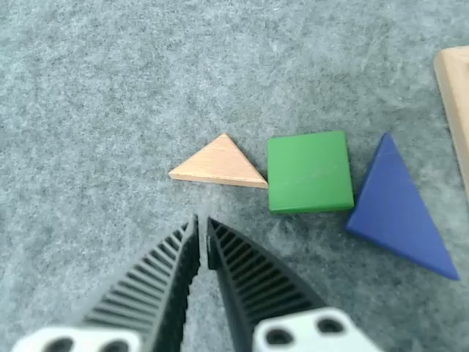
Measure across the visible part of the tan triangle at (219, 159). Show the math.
Physical span ~ 2.7 cm
Edge pixels: (217, 183), (222, 133)
Apparent span = sqrt((222 - 217)**2 + (183 - 133)**2) = 50 px
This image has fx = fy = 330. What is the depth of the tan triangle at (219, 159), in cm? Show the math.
Distance from the camera = focal length * physical span / apparent span = 330 * 2.7 / 50 = 17.8 cm
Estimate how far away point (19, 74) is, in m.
0.209
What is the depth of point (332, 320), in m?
0.075
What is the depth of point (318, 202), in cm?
14.9
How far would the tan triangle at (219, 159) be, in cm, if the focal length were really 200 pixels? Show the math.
Distance from the camera = focal length * physical span / apparent span = 200 * 2.7 / 50 = 10.8 cm
